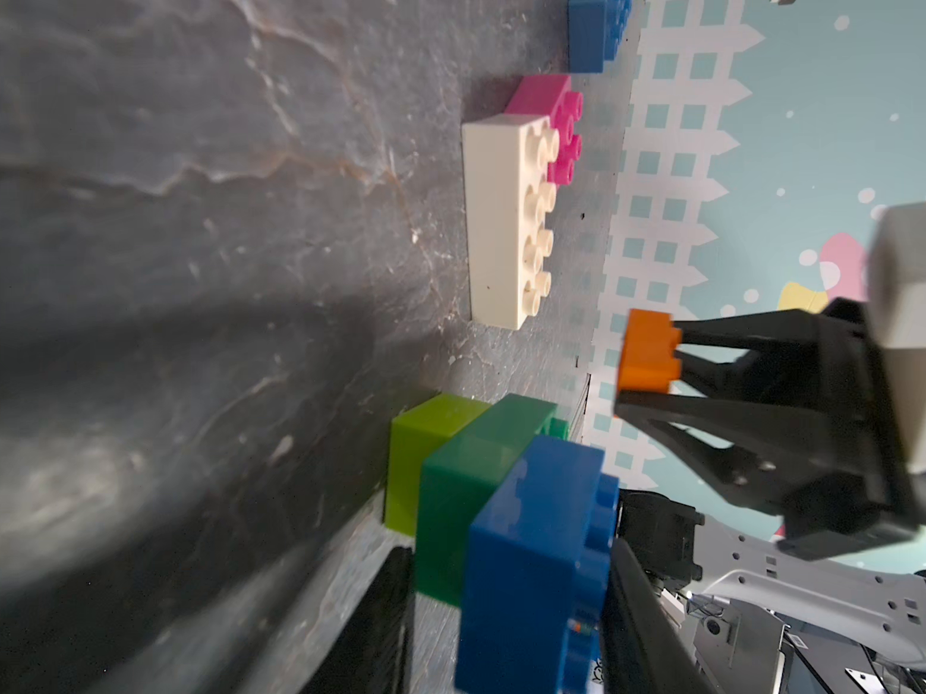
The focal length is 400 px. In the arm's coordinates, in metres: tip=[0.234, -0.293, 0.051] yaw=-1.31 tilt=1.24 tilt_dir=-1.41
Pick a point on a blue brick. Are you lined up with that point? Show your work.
Blue brick: pixel (533, 573)
Spot straight below the gripper: (457, 556)
Error right in the picture ≈ -0.008 m (measured in the arm's xy plane; from this camera angle, the point appears right of the landing spot)
Error up in the picture ≈ 0.017 m (measured in the arm's xy plane; from this camera angle, the point appears below the landing spot)
Picture right, in the arm's axes = (cos(yaw), sin(yaw)) = (cos(-1.31), sin(-1.31)) = (0.258, -0.966)
Picture up, in the arm's axes = (-sin(yaw), cos(yaw)) = (0.966, 0.258)
Move = error right · picture right + error up · picture up = -0.008 · (0.258, -0.966) + 0.017 · (0.966, 0.258) = (0.014, 0.012) m
Goal = tip + move = (0.234, -0.293) + (0.014, 0.012) = (0.248, -0.281) m
Length of the move = √(0.014² + 0.012²) = 0.018 m
Lined up (within 0.02 m)? 0.018 < 0.02, so yes
